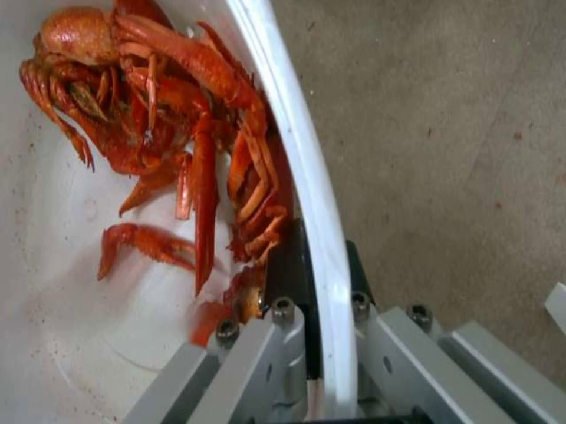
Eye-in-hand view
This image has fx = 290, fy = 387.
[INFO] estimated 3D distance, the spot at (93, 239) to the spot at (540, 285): 814 millimeters
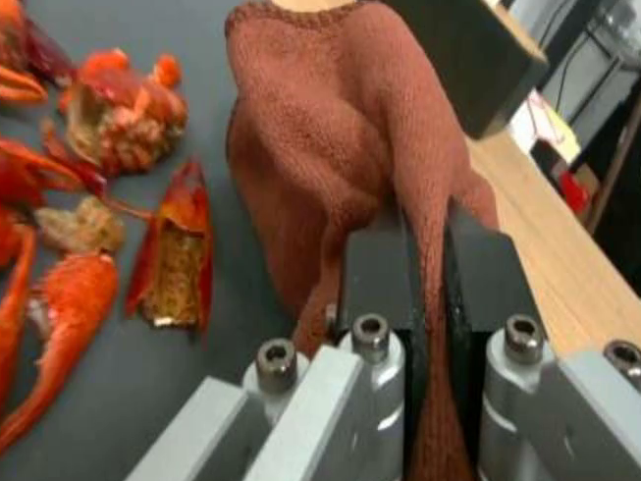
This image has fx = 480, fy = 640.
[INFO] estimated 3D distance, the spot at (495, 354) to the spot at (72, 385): 129 millimeters
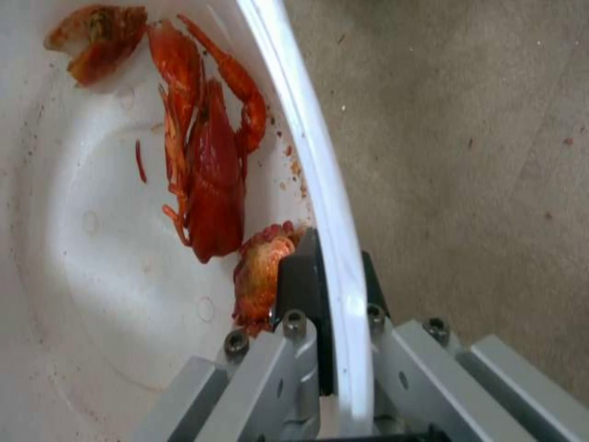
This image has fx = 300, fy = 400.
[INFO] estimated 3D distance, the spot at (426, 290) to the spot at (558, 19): 477 millimeters
